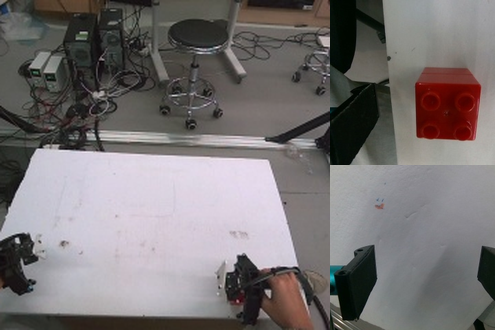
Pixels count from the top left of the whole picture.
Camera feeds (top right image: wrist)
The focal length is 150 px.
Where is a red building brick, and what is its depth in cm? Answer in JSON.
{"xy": [447, 104], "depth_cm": 7.2}
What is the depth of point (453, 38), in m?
0.100
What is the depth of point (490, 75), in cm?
10.6
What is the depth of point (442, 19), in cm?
9.7
